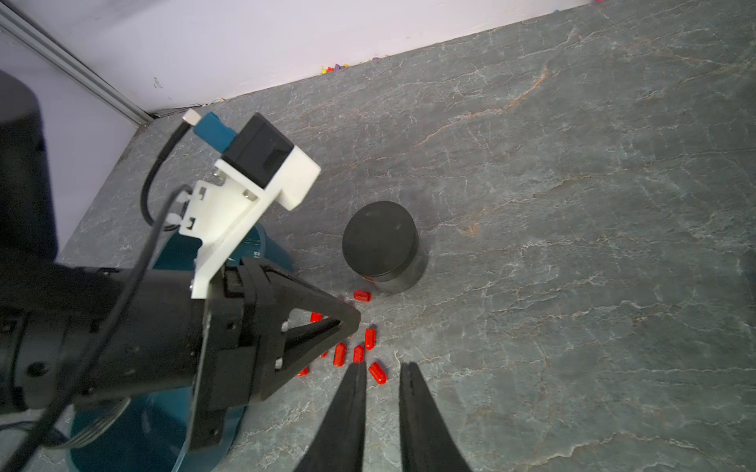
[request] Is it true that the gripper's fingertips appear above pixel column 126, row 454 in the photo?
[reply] yes
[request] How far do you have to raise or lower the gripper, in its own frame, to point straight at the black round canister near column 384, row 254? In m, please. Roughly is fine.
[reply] down: 0.03
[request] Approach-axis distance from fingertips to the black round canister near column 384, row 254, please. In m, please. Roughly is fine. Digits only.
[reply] 0.13
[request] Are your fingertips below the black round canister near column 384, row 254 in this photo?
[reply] yes
